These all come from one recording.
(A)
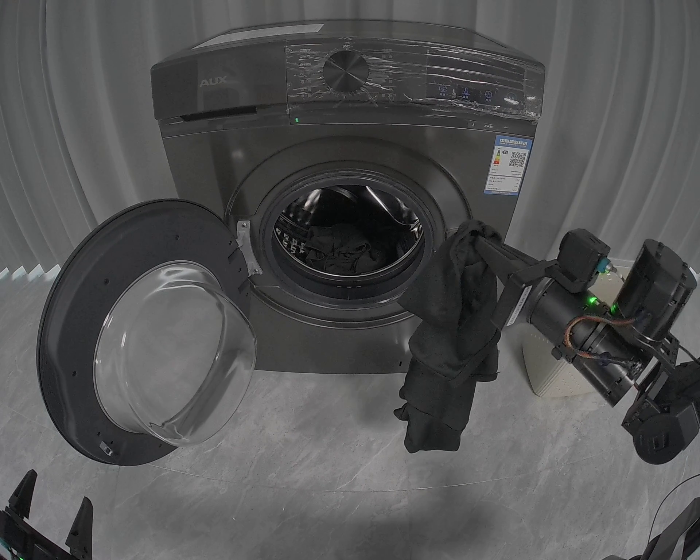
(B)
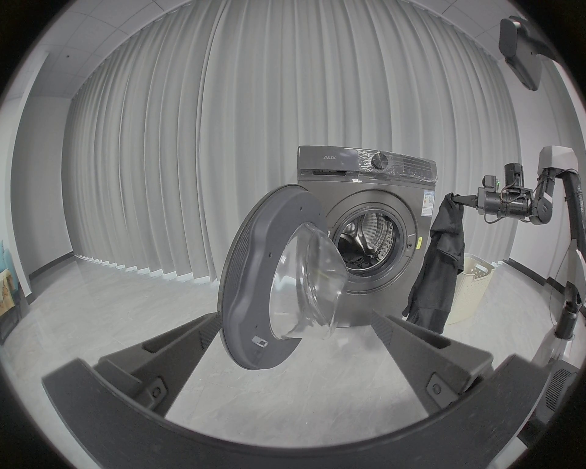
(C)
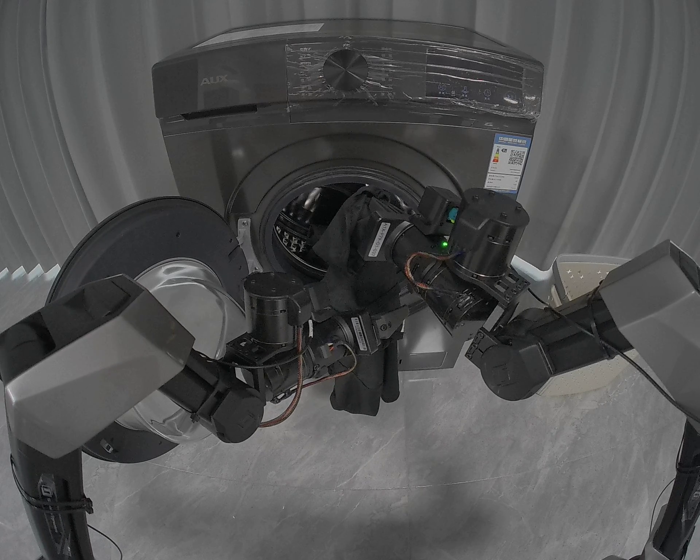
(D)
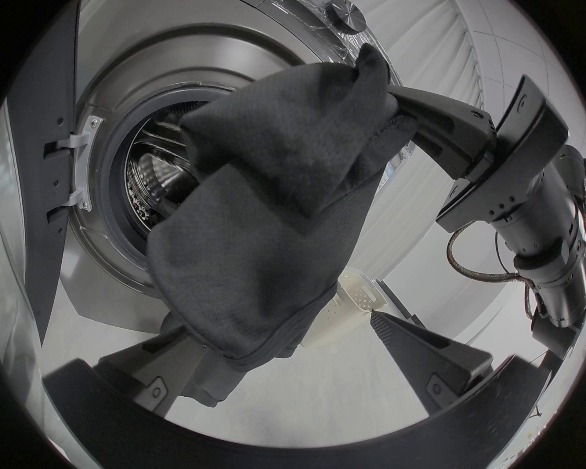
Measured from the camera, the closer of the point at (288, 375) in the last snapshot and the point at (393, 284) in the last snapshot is the point at (288, 375) in the last snapshot.
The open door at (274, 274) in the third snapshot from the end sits 26 cm from the camera.
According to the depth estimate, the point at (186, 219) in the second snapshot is 102 cm from the camera.
